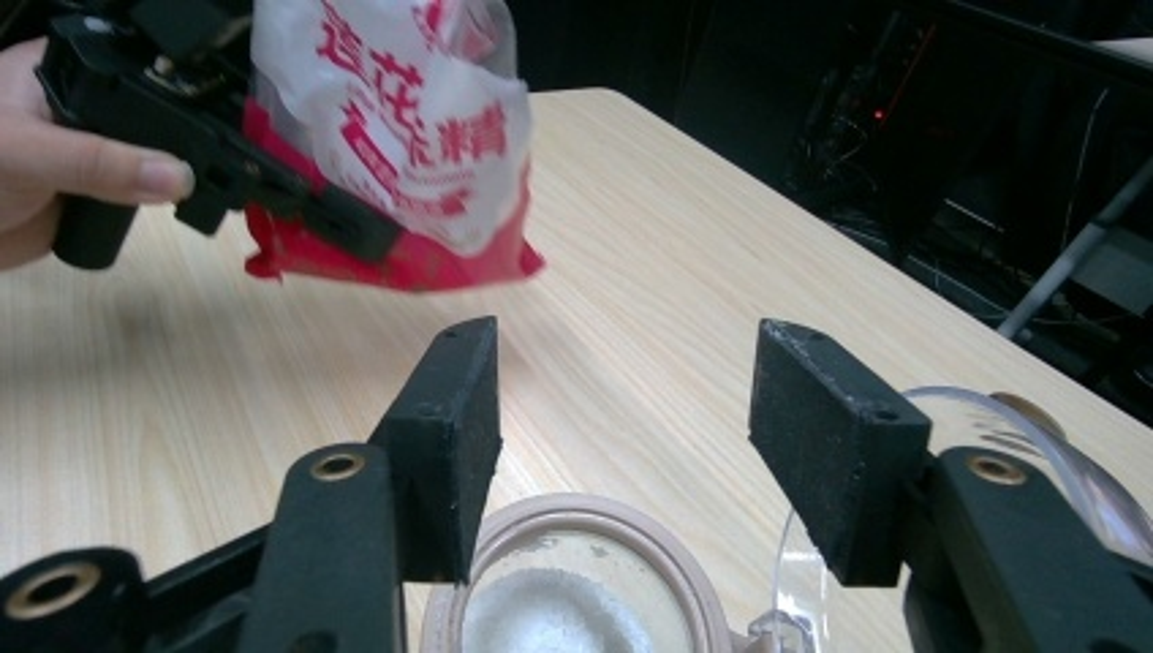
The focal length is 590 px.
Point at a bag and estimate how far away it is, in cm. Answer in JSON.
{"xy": [390, 102], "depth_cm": 23.0}
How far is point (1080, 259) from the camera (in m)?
1.324
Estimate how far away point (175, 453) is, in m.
0.266
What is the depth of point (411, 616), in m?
0.229
